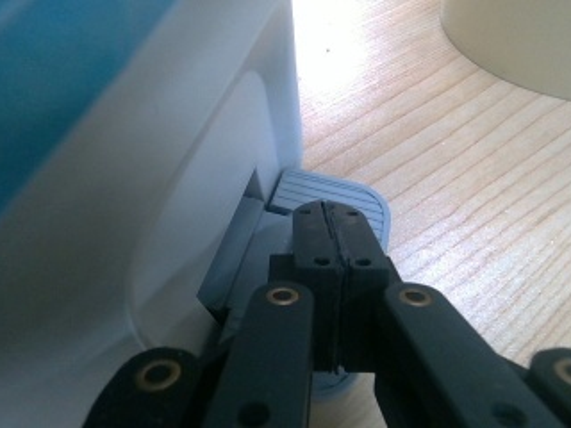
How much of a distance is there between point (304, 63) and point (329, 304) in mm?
147

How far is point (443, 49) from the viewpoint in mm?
184

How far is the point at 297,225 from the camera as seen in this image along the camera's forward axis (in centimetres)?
9.3

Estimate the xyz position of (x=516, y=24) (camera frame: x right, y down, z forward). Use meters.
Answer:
(0.090, -0.074, 0.149)

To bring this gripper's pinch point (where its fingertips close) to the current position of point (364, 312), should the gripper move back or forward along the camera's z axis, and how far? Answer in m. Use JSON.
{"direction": "back", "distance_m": 0.030}

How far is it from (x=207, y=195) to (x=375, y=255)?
0.120 ft

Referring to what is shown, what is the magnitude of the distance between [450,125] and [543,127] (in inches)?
1.37

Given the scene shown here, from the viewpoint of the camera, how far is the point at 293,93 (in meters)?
0.10

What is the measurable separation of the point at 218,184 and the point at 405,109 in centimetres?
11.4

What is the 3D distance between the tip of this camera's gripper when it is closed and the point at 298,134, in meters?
0.03

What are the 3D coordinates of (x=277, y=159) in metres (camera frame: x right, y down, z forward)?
(-0.002, -0.016, 0.117)

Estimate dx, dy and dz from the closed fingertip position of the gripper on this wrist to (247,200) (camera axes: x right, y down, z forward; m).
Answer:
(-0.016, 0.001, 0.005)

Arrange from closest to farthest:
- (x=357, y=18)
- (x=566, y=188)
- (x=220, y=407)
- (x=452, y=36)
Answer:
(x=220, y=407) → (x=566, y=188) → (x=452, y=36) → (x=357, y=18)

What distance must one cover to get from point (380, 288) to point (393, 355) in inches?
0.57

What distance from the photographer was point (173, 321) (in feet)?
0.26

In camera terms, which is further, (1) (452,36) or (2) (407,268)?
(1) (452,36)

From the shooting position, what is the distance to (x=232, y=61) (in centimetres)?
7.0

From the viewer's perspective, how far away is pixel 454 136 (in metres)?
0.15

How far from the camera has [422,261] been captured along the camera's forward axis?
127 mm

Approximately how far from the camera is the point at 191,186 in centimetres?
7.1

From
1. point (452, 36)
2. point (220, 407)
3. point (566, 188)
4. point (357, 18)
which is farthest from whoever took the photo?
point (357, 18)

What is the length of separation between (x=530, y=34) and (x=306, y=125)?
0.305 ft

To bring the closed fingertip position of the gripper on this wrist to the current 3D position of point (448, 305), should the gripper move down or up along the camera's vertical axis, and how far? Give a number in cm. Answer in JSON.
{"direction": "down", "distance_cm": 2.1}

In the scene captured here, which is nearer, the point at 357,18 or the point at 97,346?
the point at 97,346

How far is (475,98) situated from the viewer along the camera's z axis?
16.4 centimetres

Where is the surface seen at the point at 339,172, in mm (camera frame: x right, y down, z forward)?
(21, -16, 152)

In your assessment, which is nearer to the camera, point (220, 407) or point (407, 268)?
point (220, 407)
